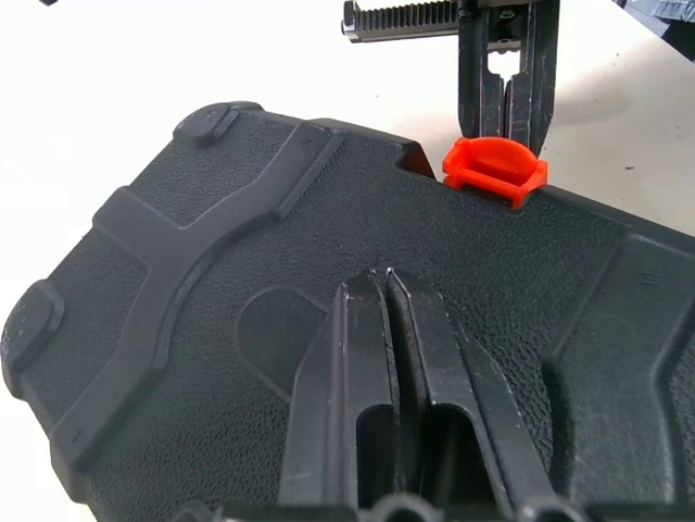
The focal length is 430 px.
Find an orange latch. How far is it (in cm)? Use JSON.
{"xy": [495, 165], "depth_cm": 12.2}
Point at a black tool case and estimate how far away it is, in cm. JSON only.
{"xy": [288, 321], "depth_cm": 11.2}
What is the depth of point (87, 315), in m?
0.141
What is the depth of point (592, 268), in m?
0.101
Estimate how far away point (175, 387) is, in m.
0.114
